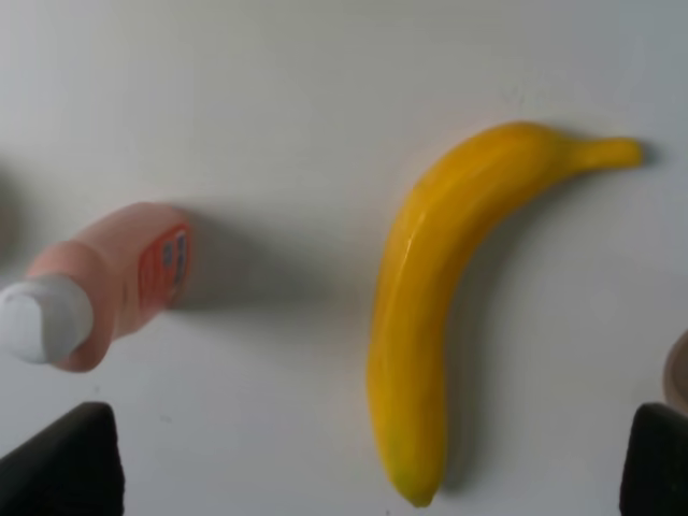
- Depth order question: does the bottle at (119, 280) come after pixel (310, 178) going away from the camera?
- nope
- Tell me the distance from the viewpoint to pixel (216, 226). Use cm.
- 30.7 centimeters
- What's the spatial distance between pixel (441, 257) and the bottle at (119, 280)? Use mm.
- 127 millimeters
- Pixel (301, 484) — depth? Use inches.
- 13.2 inches
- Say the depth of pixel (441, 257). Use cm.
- 27.4 centimeters
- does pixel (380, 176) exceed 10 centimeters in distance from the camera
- yep
